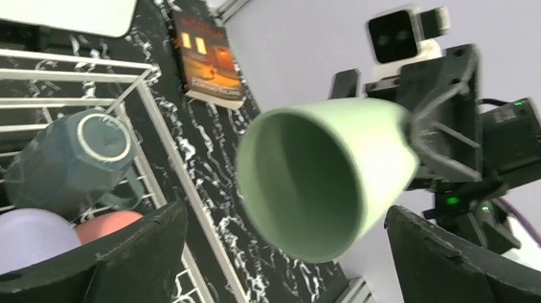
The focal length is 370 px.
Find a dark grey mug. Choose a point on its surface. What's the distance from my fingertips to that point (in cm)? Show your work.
Where the fingertips would meet: at (287, 211), depth ≈ 14.9 cm
Dark grey mug: at (68, 169), depth ≈ 31.0 cm
Forward = object depth - fingertip depth = 31.0 - 14.9 = 16.1 cm
Right of the fingertips ≈ -18.6 cm
Down from the fingertips ≈ -1.4 cm
Total distance = √(forward² + right² + down²) = √(16.1² + (-18.6)² + (-1.4)²) = 24.6 cm
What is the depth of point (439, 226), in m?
0.353
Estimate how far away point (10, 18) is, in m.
0.448
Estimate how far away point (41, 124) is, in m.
0.447
